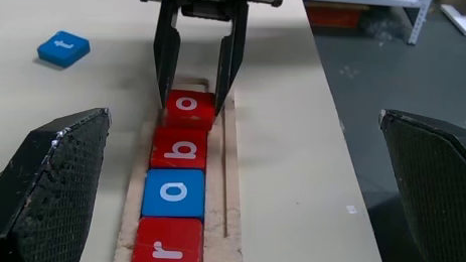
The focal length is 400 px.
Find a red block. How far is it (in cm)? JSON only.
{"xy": [167, 251], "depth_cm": 18.3}
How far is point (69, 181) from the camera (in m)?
0.08
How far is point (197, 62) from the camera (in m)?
0.33
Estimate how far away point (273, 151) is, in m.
0.25
